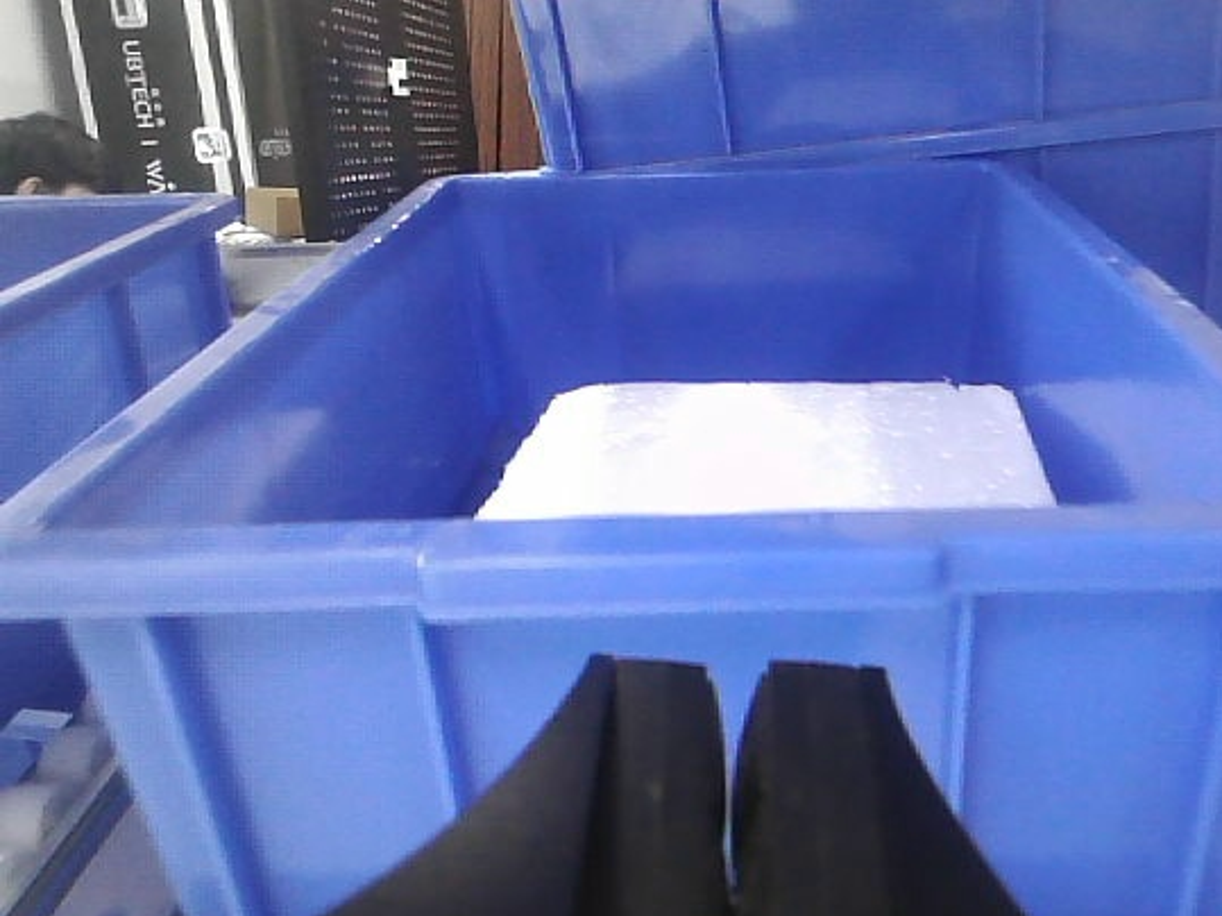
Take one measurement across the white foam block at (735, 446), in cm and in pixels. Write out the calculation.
Real span ≈ 23.9 cm
Opposite edges: (518, 452), (1031, 440)
Span in the image = √((1031 − 518)² + (452 − 440)²) = 513 px
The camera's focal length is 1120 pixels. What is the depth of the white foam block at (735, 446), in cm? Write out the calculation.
Depth = focal length × real span / span in the image = 1120 × 23.9 / 513 = 52.2 cm
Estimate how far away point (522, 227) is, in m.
0.69
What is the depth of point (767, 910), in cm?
8.2
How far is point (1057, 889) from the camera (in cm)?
31.9
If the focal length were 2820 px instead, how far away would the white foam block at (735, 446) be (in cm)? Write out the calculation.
Depth = focal length × real span / span in the image = 2820 × 23.9 / 513 = 131.4 cm
